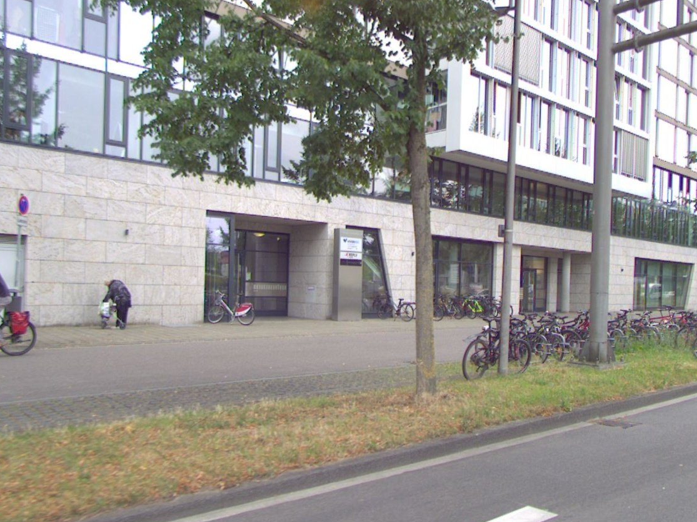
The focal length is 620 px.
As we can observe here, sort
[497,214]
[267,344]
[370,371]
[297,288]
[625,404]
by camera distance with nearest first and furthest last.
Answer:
[625,404]
[370,371]
[267,344]
[297,288]
[497,214]

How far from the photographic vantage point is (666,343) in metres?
16.1

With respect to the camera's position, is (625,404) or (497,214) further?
(497,214)

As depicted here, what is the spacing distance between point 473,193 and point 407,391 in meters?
27.8

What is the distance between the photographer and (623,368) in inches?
429

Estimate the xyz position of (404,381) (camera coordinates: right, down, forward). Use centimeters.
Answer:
(88, 181, 966)

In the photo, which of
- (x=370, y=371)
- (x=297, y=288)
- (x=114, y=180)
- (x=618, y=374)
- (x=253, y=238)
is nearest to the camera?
(x=618, y=374)

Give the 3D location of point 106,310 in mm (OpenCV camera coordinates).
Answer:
(-6847, 1349, 17327)

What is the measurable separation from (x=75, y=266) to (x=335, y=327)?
8.05m

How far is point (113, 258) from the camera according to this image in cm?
1833

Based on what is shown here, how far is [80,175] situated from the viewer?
58.3 ft

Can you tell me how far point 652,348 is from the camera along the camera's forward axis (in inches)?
583

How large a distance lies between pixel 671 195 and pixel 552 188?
13.5 meters

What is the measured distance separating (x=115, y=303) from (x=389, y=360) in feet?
28.0

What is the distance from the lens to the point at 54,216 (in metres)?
17.2

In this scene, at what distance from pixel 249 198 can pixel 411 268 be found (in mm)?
8496

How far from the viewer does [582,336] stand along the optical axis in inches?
540

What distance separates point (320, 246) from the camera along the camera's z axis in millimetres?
24195

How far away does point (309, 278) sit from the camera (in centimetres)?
2471

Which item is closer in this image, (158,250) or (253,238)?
(158,250)

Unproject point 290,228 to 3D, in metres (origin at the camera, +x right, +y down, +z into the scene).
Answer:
(-2.40, -1.27, 25.49)

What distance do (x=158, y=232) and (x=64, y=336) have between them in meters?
5.22
